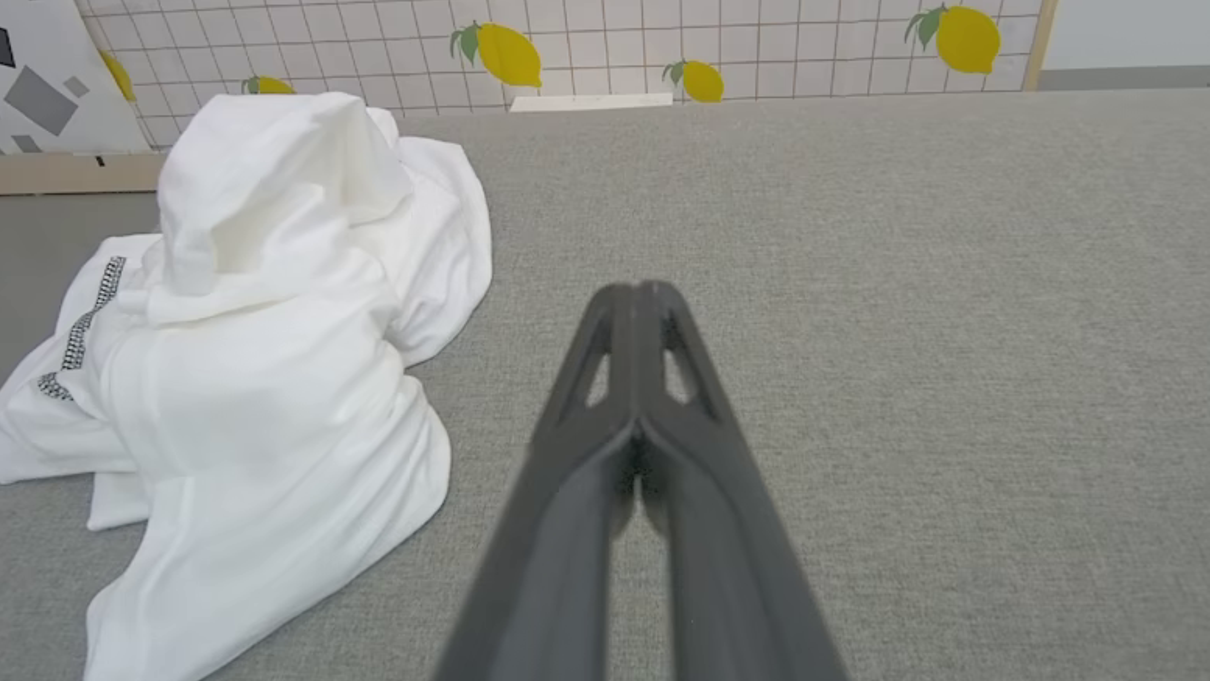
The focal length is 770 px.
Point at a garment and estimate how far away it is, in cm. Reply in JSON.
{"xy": [249, 376], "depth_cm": 24.9}
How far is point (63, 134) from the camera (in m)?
1.12
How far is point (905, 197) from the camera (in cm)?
38.2
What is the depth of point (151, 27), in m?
1.01
